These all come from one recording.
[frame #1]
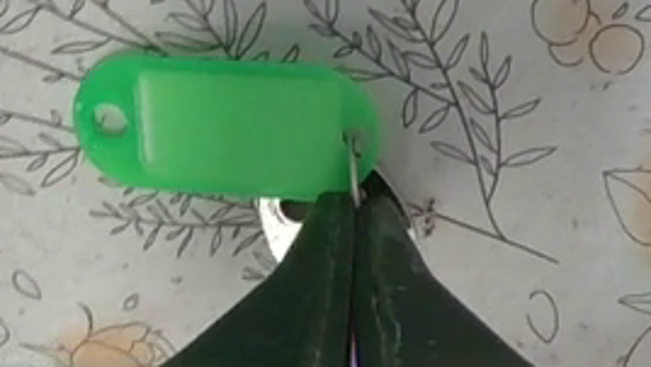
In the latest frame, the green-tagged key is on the left.
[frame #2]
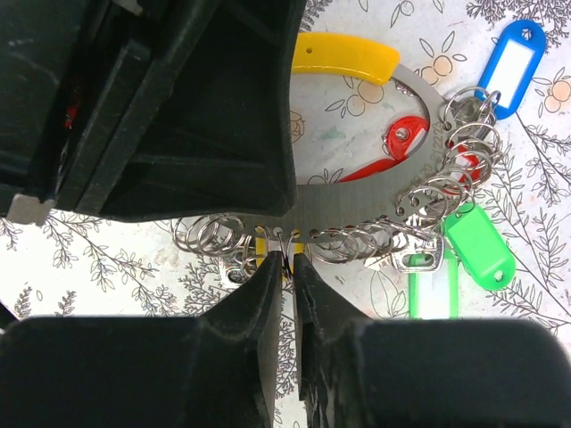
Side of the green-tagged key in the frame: right.
